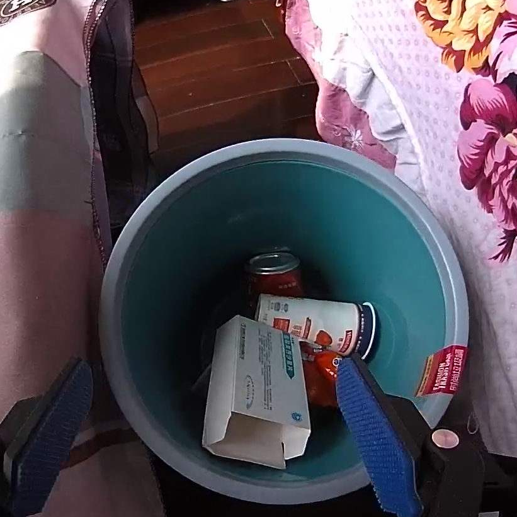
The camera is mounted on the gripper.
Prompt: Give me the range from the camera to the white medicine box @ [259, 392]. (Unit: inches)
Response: Looks like 10.4 inches.

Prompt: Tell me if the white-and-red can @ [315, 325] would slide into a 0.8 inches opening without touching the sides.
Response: no

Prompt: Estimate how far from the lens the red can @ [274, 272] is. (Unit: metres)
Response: That's 0.373 metres.

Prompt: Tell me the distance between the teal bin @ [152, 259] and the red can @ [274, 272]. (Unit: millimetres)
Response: Around 142 millimetres, point to point.

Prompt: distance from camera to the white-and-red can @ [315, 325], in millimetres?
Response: It's 341 millimetres away.

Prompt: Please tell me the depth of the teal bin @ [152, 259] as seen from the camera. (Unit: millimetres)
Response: Depth: 276 millimetres.

